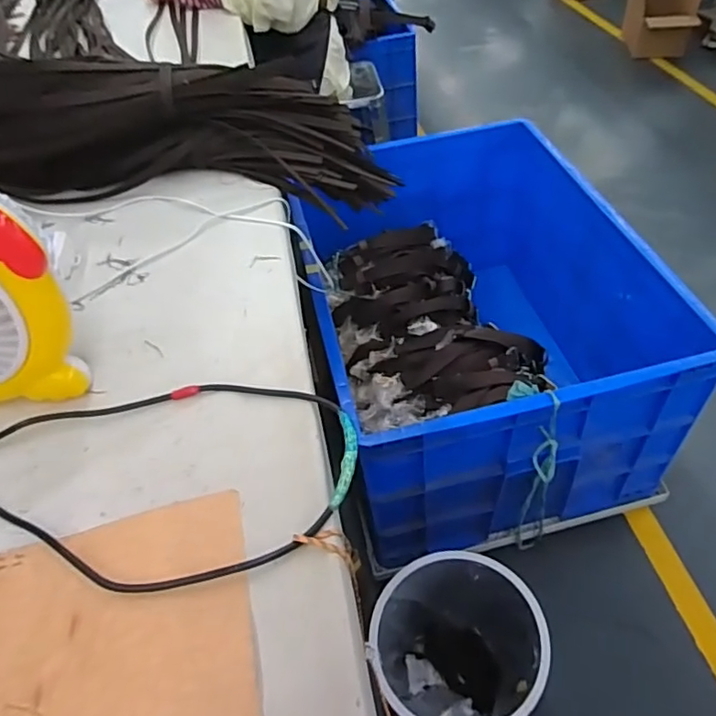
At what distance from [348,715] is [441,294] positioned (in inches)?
39.24

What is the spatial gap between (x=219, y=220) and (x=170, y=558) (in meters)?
0.47

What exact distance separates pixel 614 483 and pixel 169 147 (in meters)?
0.97

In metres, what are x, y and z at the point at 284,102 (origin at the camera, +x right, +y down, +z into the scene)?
(-0.105, -0.379, 0.858)

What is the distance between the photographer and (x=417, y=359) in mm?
1135

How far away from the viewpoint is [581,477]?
99.0cm

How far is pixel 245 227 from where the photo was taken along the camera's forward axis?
771mm

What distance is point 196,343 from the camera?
0.63 meters

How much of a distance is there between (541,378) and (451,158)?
0.61m

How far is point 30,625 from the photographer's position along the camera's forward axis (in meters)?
0.45

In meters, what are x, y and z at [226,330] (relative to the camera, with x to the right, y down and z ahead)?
(-0.143, -0.030, 0.640)

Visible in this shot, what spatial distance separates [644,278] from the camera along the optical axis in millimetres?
1024

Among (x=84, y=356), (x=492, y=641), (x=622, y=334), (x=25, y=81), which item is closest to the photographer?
(x=84, y=356)

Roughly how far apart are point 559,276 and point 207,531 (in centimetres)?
111.4

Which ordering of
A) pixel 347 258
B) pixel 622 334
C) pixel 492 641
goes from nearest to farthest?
pixel 492 641
pixel 622 334
pixel 347 258

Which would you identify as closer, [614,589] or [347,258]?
[614,589]

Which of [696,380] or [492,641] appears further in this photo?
[492,641]

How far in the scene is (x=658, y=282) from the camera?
97.7cm

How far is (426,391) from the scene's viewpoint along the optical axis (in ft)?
3.46

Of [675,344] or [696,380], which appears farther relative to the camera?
[675,344]

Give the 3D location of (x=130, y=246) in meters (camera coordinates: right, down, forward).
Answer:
(-0.297, -0.147, 0.776)

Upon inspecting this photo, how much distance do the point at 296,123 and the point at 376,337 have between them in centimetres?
52.9

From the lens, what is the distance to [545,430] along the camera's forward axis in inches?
33.38
